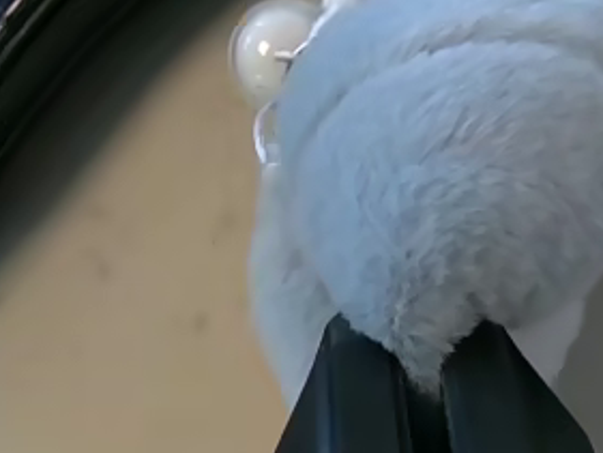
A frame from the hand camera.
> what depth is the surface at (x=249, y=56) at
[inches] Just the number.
8.1
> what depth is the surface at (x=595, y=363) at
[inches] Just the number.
7.0
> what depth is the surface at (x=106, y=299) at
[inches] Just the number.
8.7
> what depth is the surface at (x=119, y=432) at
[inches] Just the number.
8.6
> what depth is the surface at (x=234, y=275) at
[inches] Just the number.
8.4
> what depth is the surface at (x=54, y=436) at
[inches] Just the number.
8.8
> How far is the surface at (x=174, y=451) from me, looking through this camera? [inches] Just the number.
8.4
